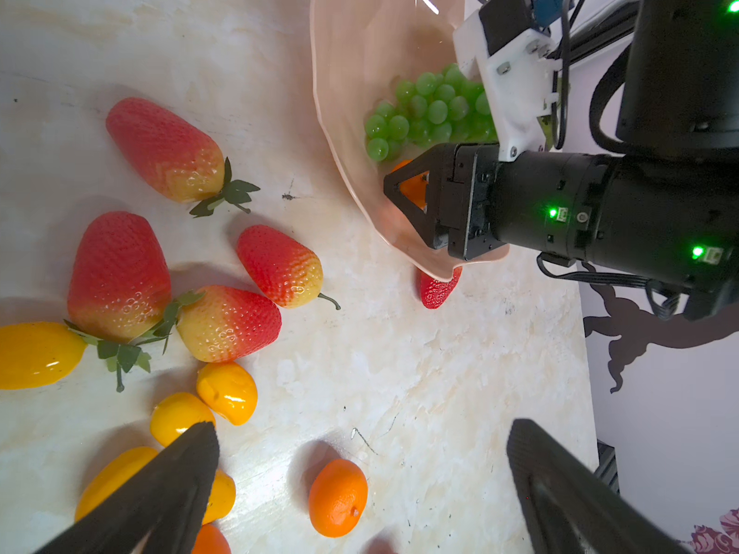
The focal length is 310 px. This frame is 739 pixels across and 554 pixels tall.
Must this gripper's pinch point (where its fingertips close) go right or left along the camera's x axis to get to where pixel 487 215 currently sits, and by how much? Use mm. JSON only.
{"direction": "right", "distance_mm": 78}

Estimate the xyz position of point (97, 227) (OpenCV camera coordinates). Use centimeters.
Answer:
(-13.0, -2.2, 14.2)

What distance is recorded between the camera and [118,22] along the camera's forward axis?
0.163 m

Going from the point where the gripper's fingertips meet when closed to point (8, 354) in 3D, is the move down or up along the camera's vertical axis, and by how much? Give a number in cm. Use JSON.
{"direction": "up", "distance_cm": 1.8}

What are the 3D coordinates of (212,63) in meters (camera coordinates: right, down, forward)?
(-0.103, -0.131, 0.194)

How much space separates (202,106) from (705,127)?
0.820 ft

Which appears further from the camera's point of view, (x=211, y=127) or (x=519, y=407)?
(x=519, y=407)

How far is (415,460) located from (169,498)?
0.255 metres

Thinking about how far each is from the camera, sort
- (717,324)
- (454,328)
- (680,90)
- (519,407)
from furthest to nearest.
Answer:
1. (717,324)
2. (519,407)
3. (454,328)
4. (680,90)

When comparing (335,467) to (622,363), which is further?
(622,363)

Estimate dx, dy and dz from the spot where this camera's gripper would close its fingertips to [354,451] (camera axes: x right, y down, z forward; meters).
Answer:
(-0.009, 0.081, 0.152)

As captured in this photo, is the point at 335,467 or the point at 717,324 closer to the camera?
the point at 335,467

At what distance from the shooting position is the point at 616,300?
0.616 meters

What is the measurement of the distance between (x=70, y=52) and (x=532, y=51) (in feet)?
0.825

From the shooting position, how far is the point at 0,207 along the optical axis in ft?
0.432

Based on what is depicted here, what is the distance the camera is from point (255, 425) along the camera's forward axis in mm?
200

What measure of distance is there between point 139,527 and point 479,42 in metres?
0.255

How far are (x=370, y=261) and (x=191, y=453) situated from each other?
201mm

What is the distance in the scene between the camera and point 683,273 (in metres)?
0.146

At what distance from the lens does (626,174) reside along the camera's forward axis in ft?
0.507

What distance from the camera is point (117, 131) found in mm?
148

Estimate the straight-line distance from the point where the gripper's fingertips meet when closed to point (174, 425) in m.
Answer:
0.114

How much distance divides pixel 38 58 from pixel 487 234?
0.258 metres

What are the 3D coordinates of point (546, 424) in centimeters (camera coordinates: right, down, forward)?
(25.3, 19.8, 46.3)

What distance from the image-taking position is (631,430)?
0.614 metres

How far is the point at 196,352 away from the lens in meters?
0.162

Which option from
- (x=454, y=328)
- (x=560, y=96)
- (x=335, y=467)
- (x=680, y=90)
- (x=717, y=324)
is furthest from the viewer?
(x=717, y=324)
